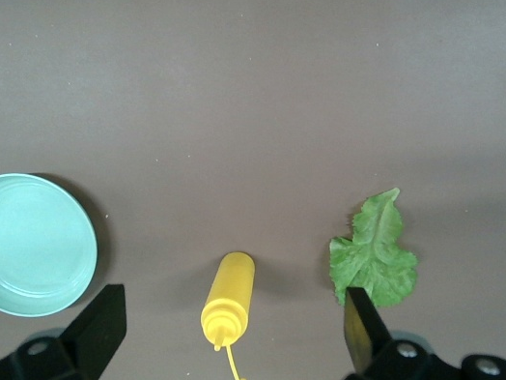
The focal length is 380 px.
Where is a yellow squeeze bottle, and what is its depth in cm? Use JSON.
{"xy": [230, 291], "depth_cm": 39.4}
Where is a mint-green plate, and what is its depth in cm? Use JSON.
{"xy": [24, 245], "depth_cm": 51.2}
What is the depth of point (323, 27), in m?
0.460
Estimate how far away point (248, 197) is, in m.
0.494
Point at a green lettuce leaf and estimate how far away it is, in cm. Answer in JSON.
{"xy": [374, 253], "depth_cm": 48.3}
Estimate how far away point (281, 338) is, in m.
0.522
